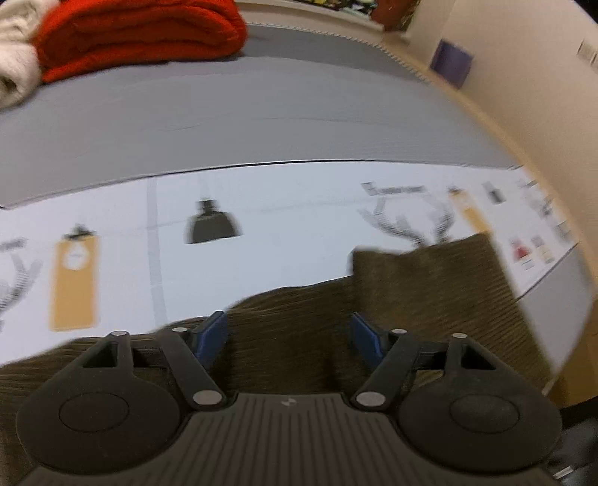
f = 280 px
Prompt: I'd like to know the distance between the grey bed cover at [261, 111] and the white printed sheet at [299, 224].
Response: ~27.1 centimeters

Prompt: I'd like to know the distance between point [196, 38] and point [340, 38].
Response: ~86.8 centimeters

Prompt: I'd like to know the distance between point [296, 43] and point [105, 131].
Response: ~81.1 centimeters

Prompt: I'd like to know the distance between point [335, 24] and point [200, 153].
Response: ~120.0 centimeters

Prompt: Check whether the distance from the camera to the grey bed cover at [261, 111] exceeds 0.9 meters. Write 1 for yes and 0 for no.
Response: 0

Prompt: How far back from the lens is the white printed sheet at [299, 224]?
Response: ~33.1 centimeters

